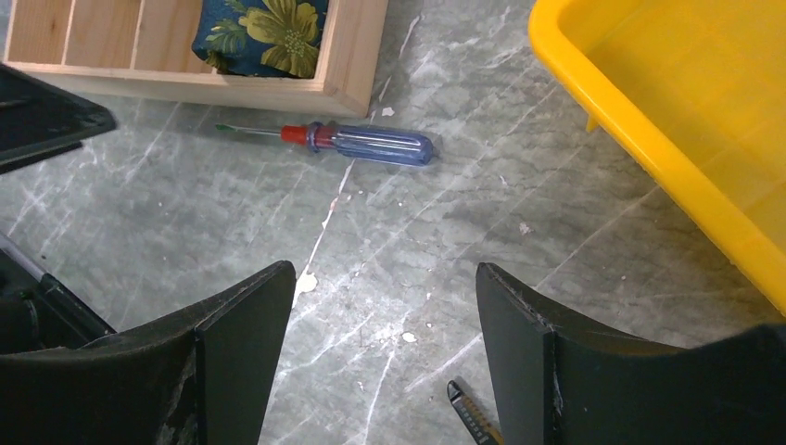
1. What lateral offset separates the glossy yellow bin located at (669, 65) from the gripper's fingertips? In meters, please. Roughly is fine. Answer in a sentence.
The side offset from the fingertips to the glossy yellow bin works out to 0.14 m right.
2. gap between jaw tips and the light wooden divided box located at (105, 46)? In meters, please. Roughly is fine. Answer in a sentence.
The straight-line distance between the gripper tips and the light wooden divided box is 0.33 m.
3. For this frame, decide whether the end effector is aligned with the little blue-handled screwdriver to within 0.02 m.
No
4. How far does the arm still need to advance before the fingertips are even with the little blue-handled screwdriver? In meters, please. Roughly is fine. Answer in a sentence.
The forward offset of the little blue-handled screwdriver from the gripper's fingertips along the tool axis is 0.11 m.
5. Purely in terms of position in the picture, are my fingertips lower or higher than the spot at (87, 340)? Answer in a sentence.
In the picture, the fingertips appear higher than the spot at (87, 340).
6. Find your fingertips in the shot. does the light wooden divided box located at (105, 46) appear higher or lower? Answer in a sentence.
The light wooden divided box located at (105, 46) is higher in the shot.
